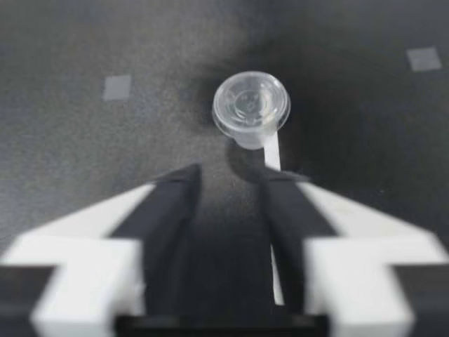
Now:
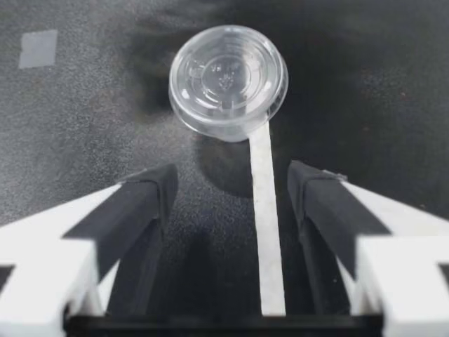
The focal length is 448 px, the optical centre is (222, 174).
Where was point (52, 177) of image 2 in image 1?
[129, 170]
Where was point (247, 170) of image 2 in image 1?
[262, 163]
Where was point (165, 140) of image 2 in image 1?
[207, 146]
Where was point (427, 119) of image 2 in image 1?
[386, 130]
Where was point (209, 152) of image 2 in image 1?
[237, 153]
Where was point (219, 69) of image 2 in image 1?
[246, 98]
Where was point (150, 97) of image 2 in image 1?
[196, 118]
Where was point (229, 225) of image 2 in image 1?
[251, 199]
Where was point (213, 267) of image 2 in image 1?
[241, 226]
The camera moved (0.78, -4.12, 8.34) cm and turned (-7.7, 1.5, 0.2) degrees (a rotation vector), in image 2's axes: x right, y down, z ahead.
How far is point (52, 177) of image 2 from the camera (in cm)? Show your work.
Same point in image 1: (129, 170)
Lens distortion: small
Without the rotation = (129, 170) rotated by (7.7, -1.5, -0.2) degrees = (116, 109)
Disparity in y = 109 − 177 = -68 px
Pixels from centre = 109 − 174 = -65 px
Depth = (focal length × move down − pixels from centre × move ahead) / disparity = (448 × (-4.12) − (-65) × 8.34) / (-68) = (-1845.76 − (-542.1)) / (-68) = -1303.66 / (-68) = 19.2 cm
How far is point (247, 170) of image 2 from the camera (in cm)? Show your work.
Same point in image 1: (262, 163)
Lens distortion: small
Without the rotation = (262, 163) rotated by (7.7, -1.5, -0.2) degrees = (250, 102)
Disparity in y = 102 − 170 = -68 px
Pixels from centre = 102 − 174 = -72 px
Depth = (focal length × move down − pixels from centre × move ahead) / disparity = (448 × (-4.12) − (-72) × 8.34) / (-68) = (-1845.76 − (-600.48)) / (-68) = -1245.28 / (-68) = 18.3 cm
